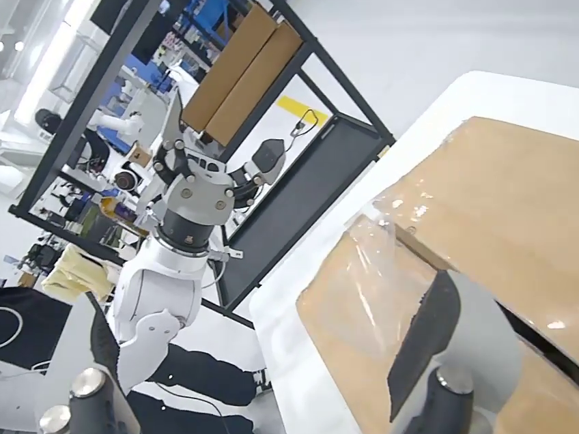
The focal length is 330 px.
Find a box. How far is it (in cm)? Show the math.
Location: (285, 41)
Edge pixels: (213, 138), (294, 29)
Apparent size = √((294 − 213)² + (138 − 29)²) = 136 px
Actual size ≈ 32.3 cm
Distance = focal length × actual size ÷ apparent size = 330 × 32.3 ÷ 136 = 78.4 cm
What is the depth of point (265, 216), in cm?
123.3
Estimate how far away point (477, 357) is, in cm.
7.4
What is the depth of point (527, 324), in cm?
18.8
